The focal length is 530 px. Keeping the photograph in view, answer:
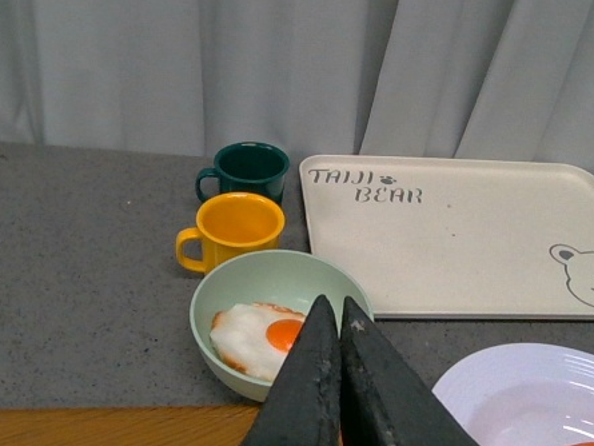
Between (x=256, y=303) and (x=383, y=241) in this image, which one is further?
(x=383, y=241)

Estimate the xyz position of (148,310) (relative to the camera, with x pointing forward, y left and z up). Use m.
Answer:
(0.450, 0.126, -0.074)

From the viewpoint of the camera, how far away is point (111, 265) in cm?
49.8

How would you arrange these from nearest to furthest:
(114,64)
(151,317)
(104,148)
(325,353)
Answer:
(325,353)
(151,317)
(114,64)
(104,148)

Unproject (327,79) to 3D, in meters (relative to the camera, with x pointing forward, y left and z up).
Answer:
(0.612, -0.035, 0.165)

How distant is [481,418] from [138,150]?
0.50m

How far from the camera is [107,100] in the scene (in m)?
0.63

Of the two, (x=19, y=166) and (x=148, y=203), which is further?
(x=19, y=166)

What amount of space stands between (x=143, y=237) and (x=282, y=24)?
10.75 inches

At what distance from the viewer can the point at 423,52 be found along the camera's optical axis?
0.59m

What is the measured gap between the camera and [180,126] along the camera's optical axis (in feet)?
2.13

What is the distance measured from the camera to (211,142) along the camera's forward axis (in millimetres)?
672

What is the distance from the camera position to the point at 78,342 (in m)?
0.42

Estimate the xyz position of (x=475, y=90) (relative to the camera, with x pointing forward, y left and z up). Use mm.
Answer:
(636, -211, 157)

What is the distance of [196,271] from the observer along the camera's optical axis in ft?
1.63

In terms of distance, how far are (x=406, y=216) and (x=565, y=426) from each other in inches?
10.53

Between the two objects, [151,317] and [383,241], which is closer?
[151,317]

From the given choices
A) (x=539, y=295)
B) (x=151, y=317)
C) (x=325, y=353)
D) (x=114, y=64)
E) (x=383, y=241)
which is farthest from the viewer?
(x=114, y=64)

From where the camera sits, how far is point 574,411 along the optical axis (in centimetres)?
39.4

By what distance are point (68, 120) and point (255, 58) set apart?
0.821 feet

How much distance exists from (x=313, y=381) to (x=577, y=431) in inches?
15.45

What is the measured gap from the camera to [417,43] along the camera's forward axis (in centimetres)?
58.1

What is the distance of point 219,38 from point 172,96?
0.295ft
